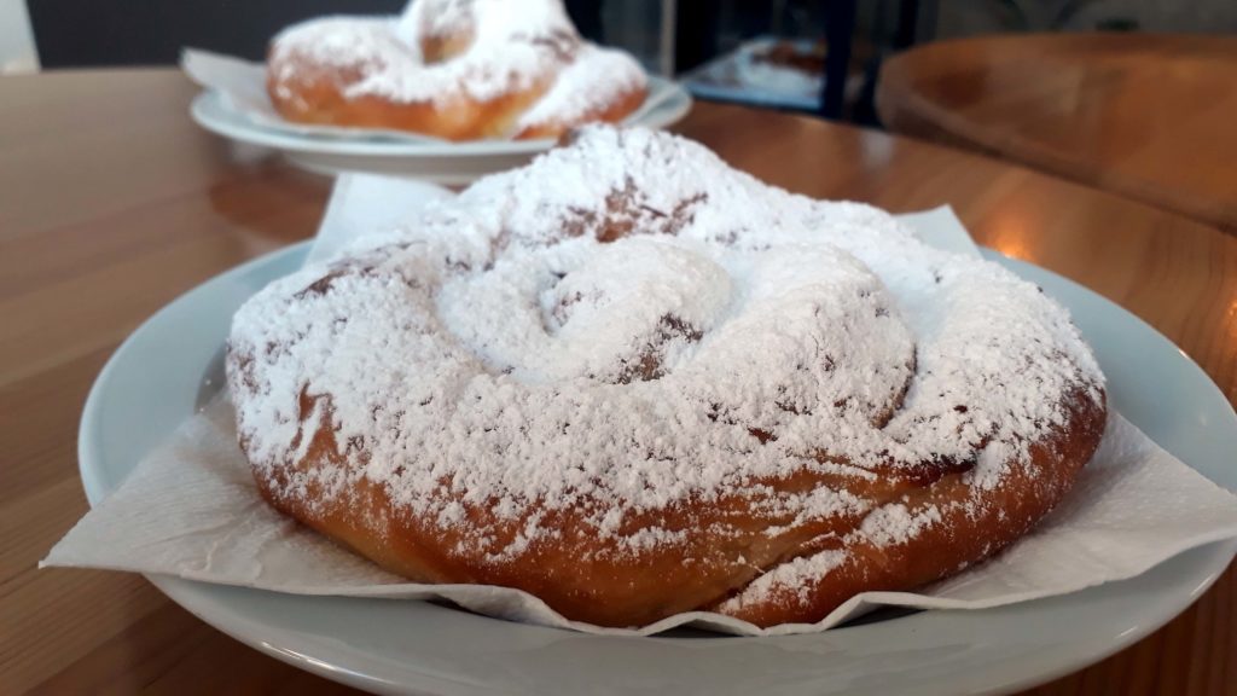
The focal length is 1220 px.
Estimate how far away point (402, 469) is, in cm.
21.9
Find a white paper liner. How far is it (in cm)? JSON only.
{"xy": [262, 111], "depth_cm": 48.8}
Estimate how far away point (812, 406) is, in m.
0.23
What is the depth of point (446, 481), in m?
0.21
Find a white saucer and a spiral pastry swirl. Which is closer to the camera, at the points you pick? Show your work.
White saucer: at (401, 146), depth ≈ 41.8 cm
Spiral pastry swirl: at (661, 393), depth ≈ 22.5 cm
Depths: 22.5 < 41.8
Closer to the camera: spiral pastry swirl
